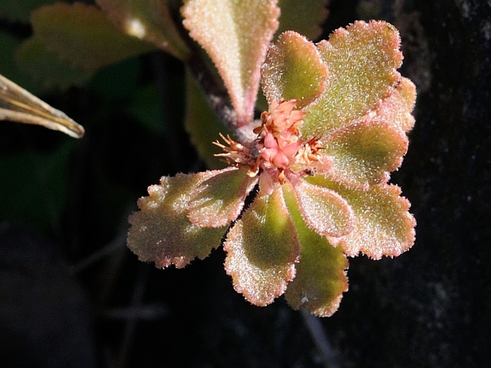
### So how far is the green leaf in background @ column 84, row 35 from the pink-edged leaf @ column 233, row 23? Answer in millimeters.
Roughly 27 millimetres

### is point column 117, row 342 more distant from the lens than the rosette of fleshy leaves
Yep

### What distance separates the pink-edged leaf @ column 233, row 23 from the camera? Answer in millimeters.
Roughly 167 millimetres

